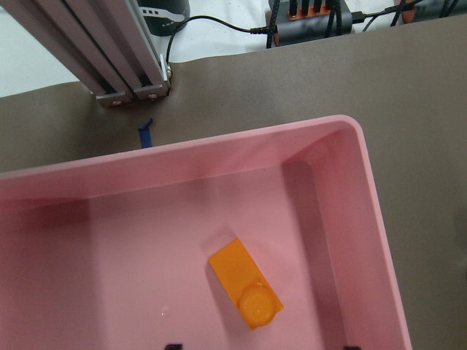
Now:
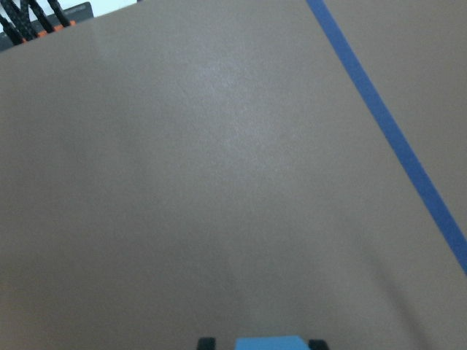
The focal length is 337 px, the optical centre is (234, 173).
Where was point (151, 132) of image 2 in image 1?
[431, 109]
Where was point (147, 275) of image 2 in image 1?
[423, 190]
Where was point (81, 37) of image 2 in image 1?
[390, 36]
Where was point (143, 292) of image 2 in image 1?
[420, 198]
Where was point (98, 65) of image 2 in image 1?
[400, 58]
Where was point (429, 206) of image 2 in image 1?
out of view
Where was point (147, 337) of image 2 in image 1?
[421, 221]
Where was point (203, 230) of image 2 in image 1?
[456, 173]
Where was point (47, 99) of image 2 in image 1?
[369, 74]
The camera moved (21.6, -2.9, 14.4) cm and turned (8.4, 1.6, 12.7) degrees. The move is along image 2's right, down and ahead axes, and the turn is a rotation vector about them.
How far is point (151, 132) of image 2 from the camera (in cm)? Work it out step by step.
Same point in image 1: (431, 109)
Lens distortion: small
Corrected for the turn = (431, 109) rotated by (-8.4, -1.6, -12.7) degrees = (401, 121)
Shift in x = 401 − 151 = 250 px
Pixels from centre = 401 − 234 = 167 px
Depth = (focal length × move right − pixels from centre × move ahead) ÷ shift = (337 × 21.6 − 167 × 14.4) ÷ 250 = (7279.2 − 2404.8) ÷ 250 = 4874.4 ÷ 250 = 19.5 cm
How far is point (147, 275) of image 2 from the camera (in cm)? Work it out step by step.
Same point in image 1: (423, 190)
Lens distortion: small
Corrected for the turn = (423, 190) rotated by (-8.4, -1.6, -12.7) degrees = (417, 198)
Shift in x = 417 − 147 = 270 px
Pixels from centre = 417 − 234 = 183 px
Depth = (focal length × move right − pixels from centre × move ahead) ÷ shift = (337 × 21.6 − 183 × 14.4) ÷ 270 = (7279.2 − 2635.2) ÷ 270 = 4644 ÷ 270 = 17.2 cm
